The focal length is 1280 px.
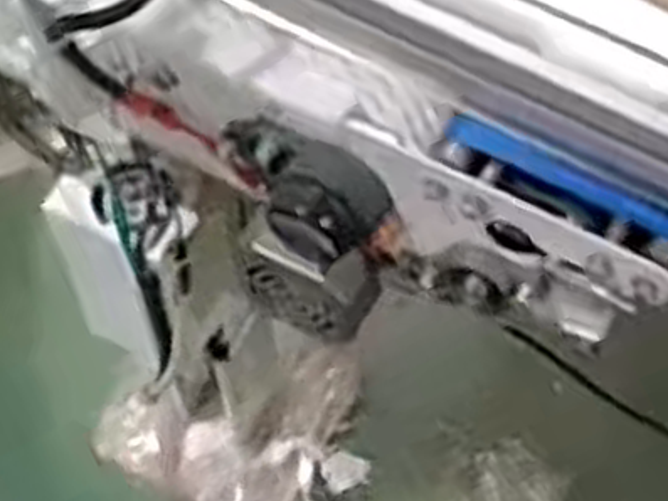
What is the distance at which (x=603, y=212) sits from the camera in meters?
0.725

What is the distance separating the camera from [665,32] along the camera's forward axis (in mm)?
737

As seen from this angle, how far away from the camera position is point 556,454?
59.97 inches

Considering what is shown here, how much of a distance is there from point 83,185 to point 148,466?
612 mm

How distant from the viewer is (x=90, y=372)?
153.5 cm

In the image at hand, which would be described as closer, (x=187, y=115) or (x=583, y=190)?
(x=583, y=190)

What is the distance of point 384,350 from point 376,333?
0.075ft

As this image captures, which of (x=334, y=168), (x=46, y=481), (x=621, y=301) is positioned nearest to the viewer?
(x=621, y=301)

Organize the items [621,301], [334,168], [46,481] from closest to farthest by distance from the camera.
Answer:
[621,301], [334,168], [46,481]

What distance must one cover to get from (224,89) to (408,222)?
0.136 meters

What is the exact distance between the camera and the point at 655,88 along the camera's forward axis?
0.649 meters

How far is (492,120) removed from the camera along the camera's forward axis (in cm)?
72.1

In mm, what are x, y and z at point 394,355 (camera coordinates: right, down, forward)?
(74, 128, 1557)

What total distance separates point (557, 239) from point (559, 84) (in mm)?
97

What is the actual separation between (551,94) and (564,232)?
3.19 inches

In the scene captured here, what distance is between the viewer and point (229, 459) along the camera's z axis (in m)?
1.510

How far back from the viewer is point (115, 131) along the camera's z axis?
875 mm

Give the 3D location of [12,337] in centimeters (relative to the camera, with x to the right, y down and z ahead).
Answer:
(-38.5, 10.4, 155.9)

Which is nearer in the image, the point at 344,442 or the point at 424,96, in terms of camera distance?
the point at 424,96

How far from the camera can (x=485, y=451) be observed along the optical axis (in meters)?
1.529

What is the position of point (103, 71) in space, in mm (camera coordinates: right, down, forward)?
(-139, -108, 782)

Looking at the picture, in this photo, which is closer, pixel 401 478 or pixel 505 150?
pixel 505 150
